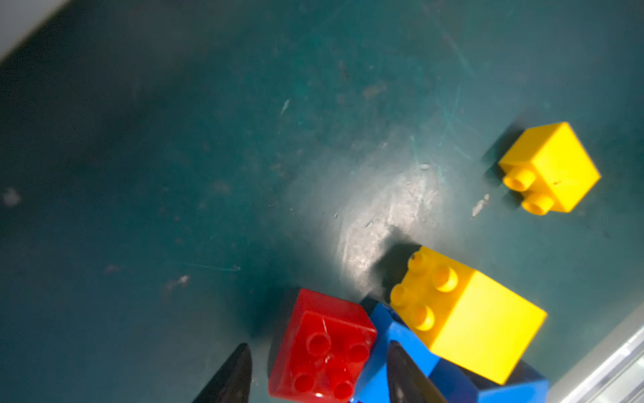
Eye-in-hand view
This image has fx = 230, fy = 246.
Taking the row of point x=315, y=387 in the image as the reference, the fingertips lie above it.
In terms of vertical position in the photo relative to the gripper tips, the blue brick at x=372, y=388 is further down.
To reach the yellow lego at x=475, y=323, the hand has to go right.
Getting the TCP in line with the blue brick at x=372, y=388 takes 23 millimeters right and 15 millimeters down.
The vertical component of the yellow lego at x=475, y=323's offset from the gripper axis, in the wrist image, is 16 millimeters up.
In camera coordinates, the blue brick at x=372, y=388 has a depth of 94 millimeters.
